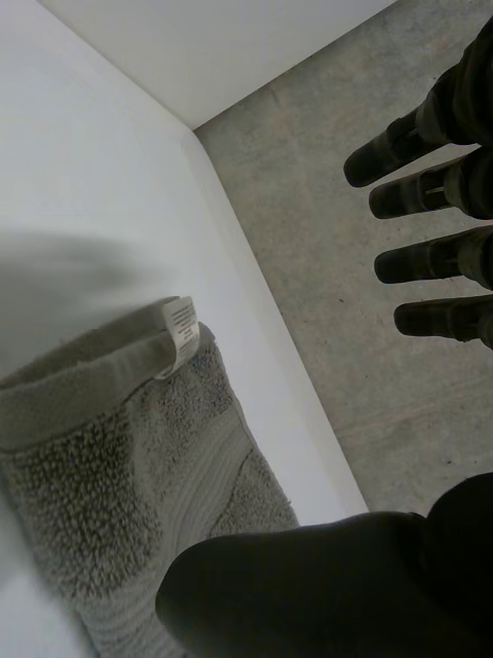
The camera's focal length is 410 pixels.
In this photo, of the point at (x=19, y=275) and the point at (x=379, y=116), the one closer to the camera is the point at (x=19, y=275).
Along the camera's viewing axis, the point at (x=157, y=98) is 52.1 cm out.
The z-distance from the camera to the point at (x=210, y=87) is 55.6 cm.
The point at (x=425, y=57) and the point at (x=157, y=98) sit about 38.5 cm from each other.
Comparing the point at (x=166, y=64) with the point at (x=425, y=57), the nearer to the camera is the point at (x=166, y=64).
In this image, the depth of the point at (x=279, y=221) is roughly 65.4 cm.
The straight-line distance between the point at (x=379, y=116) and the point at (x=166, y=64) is 31.8 cm.
